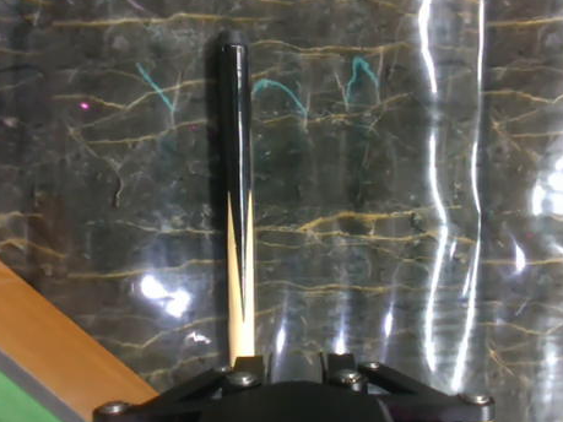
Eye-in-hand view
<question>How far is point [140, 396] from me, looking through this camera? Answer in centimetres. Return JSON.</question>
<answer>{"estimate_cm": 34.0}</answer>
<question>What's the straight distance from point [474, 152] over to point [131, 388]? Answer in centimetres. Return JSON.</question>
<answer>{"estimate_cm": 25.3}</answer>
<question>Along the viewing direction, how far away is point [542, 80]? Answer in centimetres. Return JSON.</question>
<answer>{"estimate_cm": 33.1}</answer>
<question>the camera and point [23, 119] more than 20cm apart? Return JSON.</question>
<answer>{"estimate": true}</answer>
